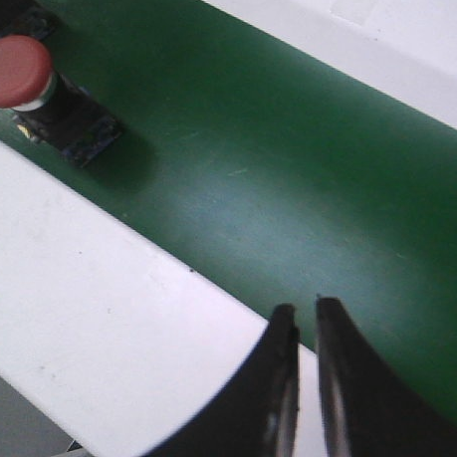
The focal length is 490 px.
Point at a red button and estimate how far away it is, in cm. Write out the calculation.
Pixel: (19, 61)
Edges: (19, 36), (19, 105)
Span in pixels = 105 - 36 = 69 px
Actual span ~ 3.5 cm
Depth = focal length * actual span / span in pixels = 490 * 3.5 / 69 = 24.9 cm
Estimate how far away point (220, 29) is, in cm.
31.7
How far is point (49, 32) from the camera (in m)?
0.328
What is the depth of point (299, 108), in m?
0.296
